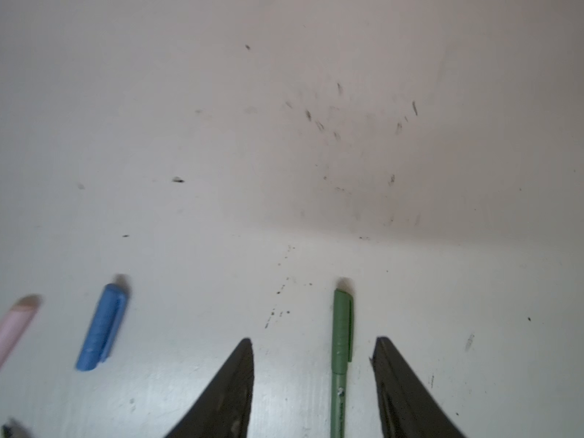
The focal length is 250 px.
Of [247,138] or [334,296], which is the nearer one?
[334,296]

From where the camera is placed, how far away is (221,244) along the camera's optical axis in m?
0.213

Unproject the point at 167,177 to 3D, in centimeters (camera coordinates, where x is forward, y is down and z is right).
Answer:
(22.1, -3.4, -10.6)

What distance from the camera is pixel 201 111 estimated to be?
0.225 m

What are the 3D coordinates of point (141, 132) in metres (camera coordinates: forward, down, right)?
(0.226, -0.071, -0.130)

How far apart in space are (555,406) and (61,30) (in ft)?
1.729

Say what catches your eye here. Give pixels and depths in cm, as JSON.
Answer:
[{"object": "green pen", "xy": [342, 341], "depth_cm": 19.2}]

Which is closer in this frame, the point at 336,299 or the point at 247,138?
the point at 336,299

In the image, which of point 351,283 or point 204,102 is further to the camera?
point 204,102

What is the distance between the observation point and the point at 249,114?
0.223 metres

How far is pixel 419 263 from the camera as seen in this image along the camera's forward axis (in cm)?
20.3

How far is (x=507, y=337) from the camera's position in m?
0.193

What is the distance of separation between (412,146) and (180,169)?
207mm

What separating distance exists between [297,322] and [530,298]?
20.1 cm

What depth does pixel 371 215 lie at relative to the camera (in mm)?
209

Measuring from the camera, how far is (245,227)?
0.213 m

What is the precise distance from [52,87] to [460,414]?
17.09 inches

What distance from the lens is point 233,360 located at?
8.5 centimetres
